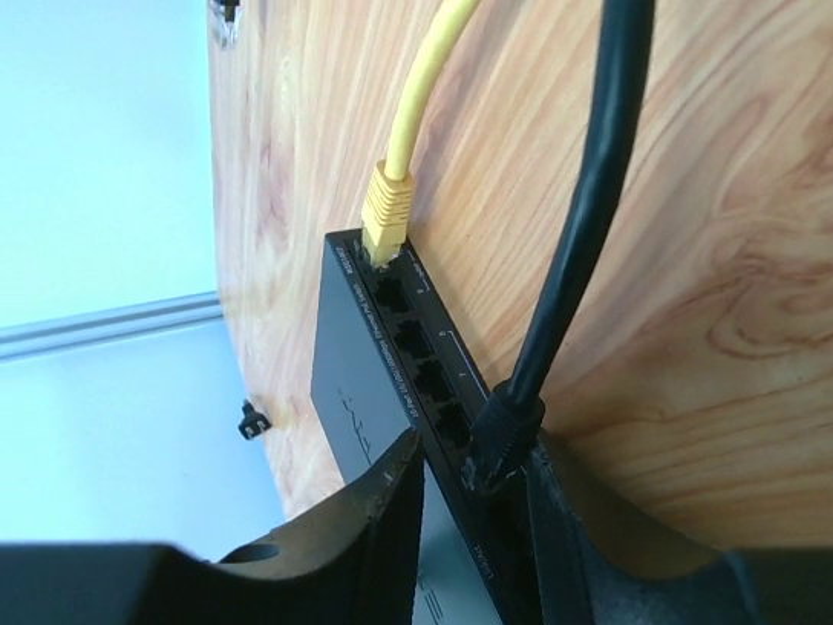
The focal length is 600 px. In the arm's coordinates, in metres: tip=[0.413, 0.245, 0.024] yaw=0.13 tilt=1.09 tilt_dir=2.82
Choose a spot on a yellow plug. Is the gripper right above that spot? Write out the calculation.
Yellow plug: pixel (386, 210)
Spot straight below the gripper: (478, 446)
Offset right in the picture ≈ -0.041 m
Offset up in the picture ≈ 0.052 m
Picture right, in the arm's axes = (cos(yaw), sin(yaw)) = (cos(0.13), sin(0.13)) = (0.992, 0.130)
Picture up, in the arm's axes = (-sin(yaw), cos(yaw)) = (-0.130, 0.992)
Move = offset right × picture right + offset up × picture up = -0.041 × (0.992, 0.130) + 0.052 × (-0.130, 0.992) = (-0.047, 0.046) m
Target = tip + move = (0.413, 0.245) + (-0.047, 0.046) = (0.366, 0.291) m
Length of the move = √((-0.047)² + 0.046²) = 0.066 m
Lined up (within 0.02 m)? 0.066 ≥ 0.02, so no
